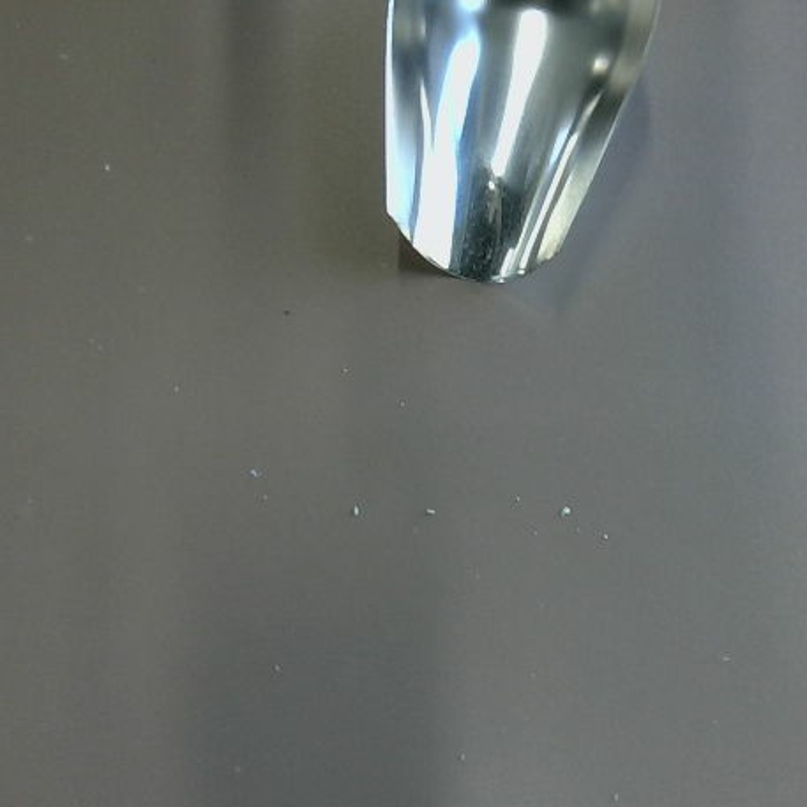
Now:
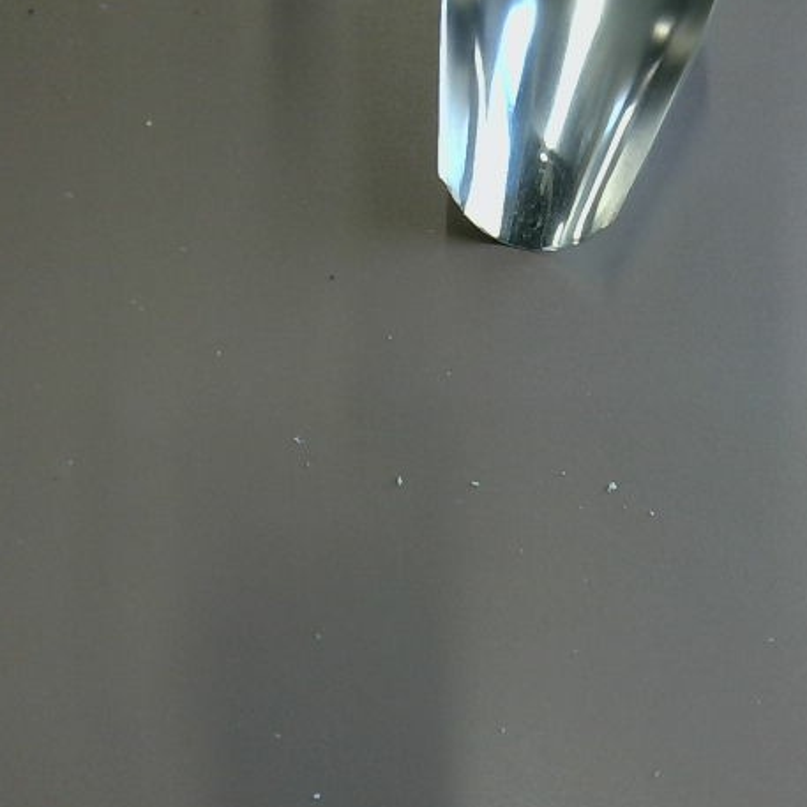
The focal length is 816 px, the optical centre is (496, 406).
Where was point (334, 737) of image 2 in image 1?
[295, 768]
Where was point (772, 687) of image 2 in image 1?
[729, 707]
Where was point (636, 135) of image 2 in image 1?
[579, 167]
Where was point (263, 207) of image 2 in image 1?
[219, 245]
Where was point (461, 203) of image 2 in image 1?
[411, 238]
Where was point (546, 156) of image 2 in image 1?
[494, 189]
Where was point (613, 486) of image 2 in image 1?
[566, 511]
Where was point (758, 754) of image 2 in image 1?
[717, 775]
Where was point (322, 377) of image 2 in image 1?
[278, 410]
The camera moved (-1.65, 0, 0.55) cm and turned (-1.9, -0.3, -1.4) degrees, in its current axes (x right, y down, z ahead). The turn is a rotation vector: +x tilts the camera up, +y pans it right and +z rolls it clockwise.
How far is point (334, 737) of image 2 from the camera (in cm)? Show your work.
Same point in image 1: (295, 768)
Lens distortion: small
With the camera's turn undone = (295, 768) rotated by (1.9, 0.3, 1.4) degrees = (294, 731)
Parallax in x = 294 - 334 = -40 px
Pixels from centre = 294 - 496 = -202 px
Depth = (focal length · move right - pixels from centre · move ahead) / parallax = (816 · (-1.65) - (-202) · 0.55) / (-40) = (-1346.4 - (-111.1)) / (-40) = -1235.3 / (-40) = 30.9 cm
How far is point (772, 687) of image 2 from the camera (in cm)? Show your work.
Same point in image 1: (729, 707)
Lens distortion: small
With the camera's turn undone = (729, 707) rotated by (1.9, 0.3, 1.4) degrees = (724, 683)
Parallax in x = 724 - 772 = -48 px
Pixels from centre = 724 - 496 = 228 px
Depth = (focal length · move right - pixels from centre · move ahead) / parallax = (816 · (-1.65) - 228 · 0.55) / (-48) = (-1346.4 - 125.4) / (-48) = -1471.8 / (-48) = 30.7 cm
